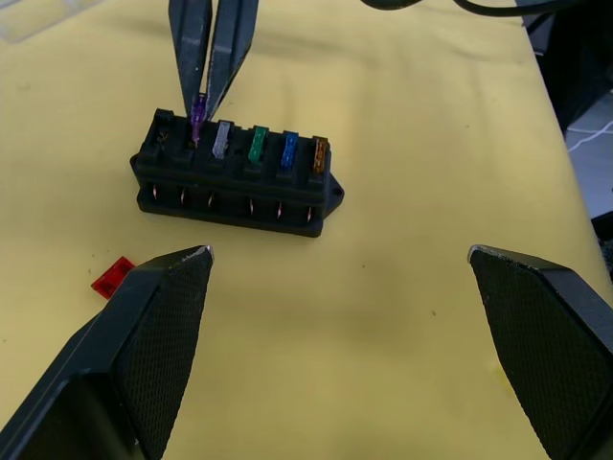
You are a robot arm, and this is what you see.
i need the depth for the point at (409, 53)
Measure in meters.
0.289 meters.
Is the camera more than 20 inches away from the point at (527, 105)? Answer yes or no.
No
